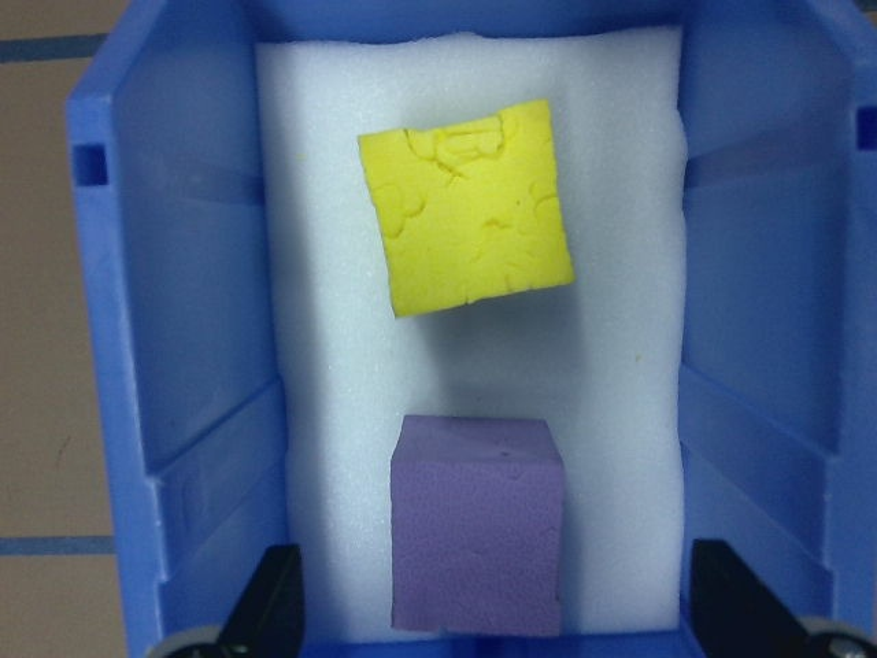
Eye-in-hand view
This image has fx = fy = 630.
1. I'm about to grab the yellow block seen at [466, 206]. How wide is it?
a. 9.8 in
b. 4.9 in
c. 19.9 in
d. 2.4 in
d
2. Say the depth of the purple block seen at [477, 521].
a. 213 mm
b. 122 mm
a
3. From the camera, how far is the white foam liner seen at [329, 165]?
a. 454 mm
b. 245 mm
b
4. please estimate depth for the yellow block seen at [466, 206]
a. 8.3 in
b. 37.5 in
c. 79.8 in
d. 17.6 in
a
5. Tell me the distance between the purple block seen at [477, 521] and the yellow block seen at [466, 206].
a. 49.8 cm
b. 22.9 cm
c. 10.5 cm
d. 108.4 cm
c
